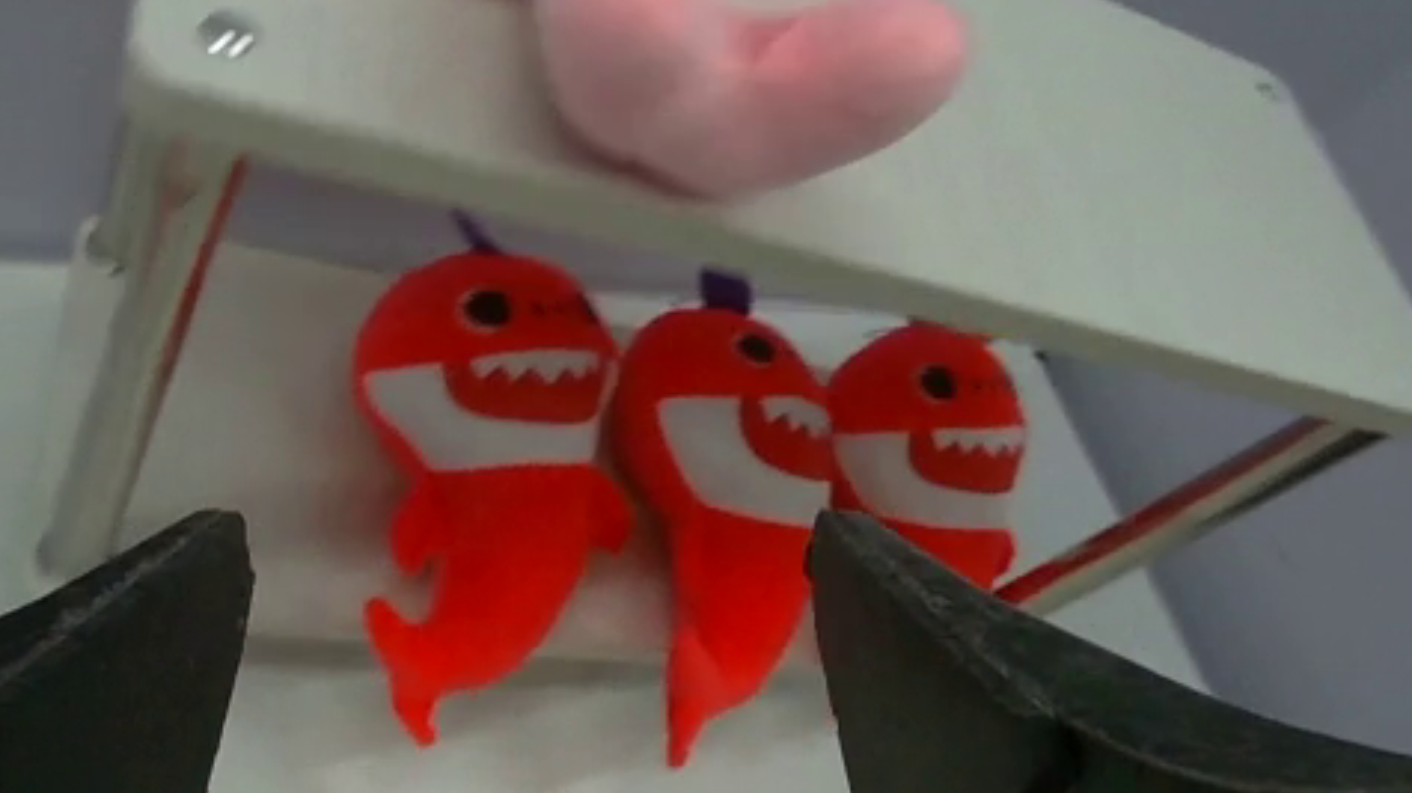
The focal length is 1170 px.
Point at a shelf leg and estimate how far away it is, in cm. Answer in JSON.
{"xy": [1300, 446], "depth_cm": 47.6}
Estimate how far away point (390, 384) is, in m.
0.49
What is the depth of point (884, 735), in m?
0.11
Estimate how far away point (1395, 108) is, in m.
0.77
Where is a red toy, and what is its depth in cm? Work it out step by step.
Position in the image: (720, 423)
Edge pixels: (698, 306), (764, 680)
Size in the image = √((764 - 698)² + (680 - 306)²) = 380 px
Actual size ≈ 18.2 cm
Distance = focal length × actual size / size in the image = 1170 × 18.2 / 380 = 56.0 cm
